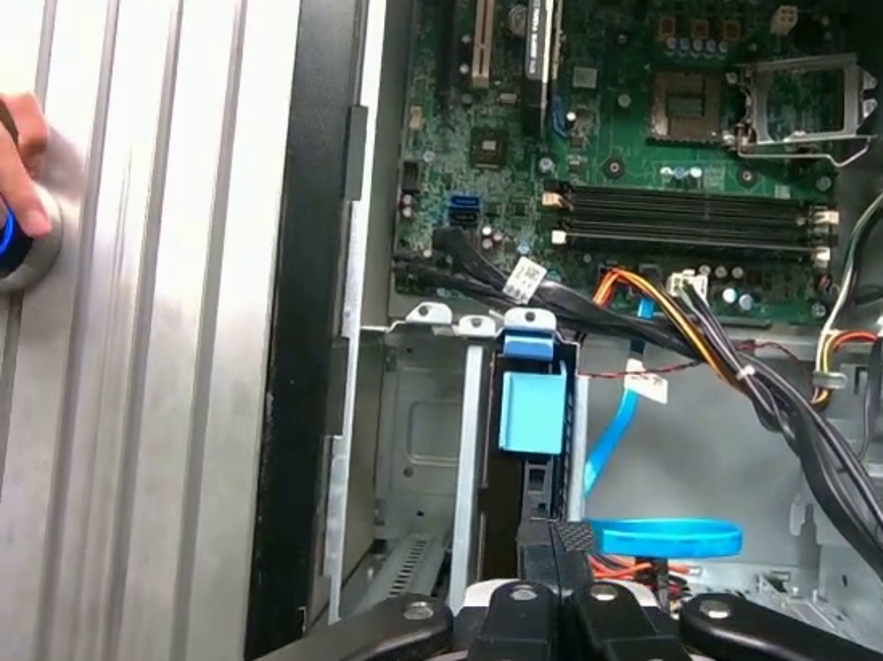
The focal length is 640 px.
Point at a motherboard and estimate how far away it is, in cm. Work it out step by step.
Position in the image: (637, 89)
Endpoints: (411, 83), (859, 123)
Span in the image = sqrt((859 - 411)^2 + (123 - 83)^2) = 450 px
Physical span: about 24.5 cm
Depth = focal length * physical span / span in the image = 640 * 24.5 / 450 = 34.8 cm
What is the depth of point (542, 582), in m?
0.13
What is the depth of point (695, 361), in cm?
31.3
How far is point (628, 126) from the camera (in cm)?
36.1
